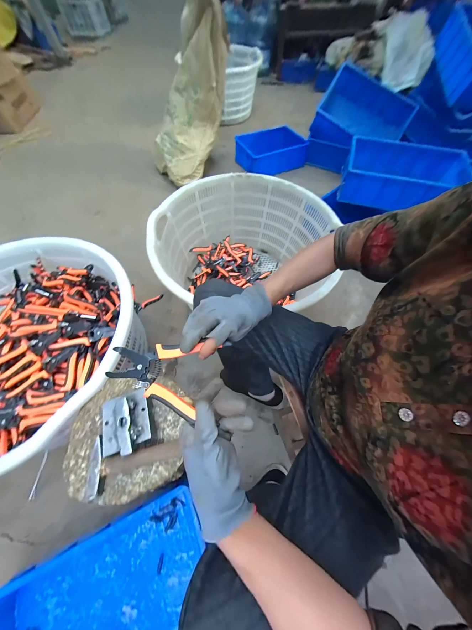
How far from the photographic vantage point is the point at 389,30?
1.461 meters

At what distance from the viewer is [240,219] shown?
3.169 feet

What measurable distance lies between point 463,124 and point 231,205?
49.77 inches

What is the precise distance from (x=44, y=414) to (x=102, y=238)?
3.561ft

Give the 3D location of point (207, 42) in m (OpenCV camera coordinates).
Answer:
(-0.114, -1.100, 0.843)

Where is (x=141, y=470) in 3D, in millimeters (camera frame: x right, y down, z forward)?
(-170, 278, 374)

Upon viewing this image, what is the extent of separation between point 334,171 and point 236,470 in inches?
66.30

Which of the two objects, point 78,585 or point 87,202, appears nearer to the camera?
point 78,585

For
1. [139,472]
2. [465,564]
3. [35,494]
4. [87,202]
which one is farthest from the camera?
[87,202]

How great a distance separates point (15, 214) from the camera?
1036 mm

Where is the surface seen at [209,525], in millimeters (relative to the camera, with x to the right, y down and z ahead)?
(-28, 217, 215)

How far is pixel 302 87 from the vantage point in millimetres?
1942

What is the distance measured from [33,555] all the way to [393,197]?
5.851 feet

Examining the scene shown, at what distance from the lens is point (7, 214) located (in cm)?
102.1

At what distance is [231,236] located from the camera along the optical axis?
101.7cm

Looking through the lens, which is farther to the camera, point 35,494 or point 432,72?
point 432,72

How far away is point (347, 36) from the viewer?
135.0 centimetres

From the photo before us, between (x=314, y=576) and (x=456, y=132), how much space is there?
180.6cm

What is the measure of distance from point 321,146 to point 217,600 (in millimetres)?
1749

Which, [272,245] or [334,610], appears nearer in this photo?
[334,610]

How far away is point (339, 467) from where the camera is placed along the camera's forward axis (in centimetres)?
35.8

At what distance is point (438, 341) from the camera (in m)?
0.188

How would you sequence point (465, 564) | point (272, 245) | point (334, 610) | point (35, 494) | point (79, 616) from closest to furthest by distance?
point (465, 564) < point (334, 610) < point (79, 616) < point (35, 494) < point (272, 245)
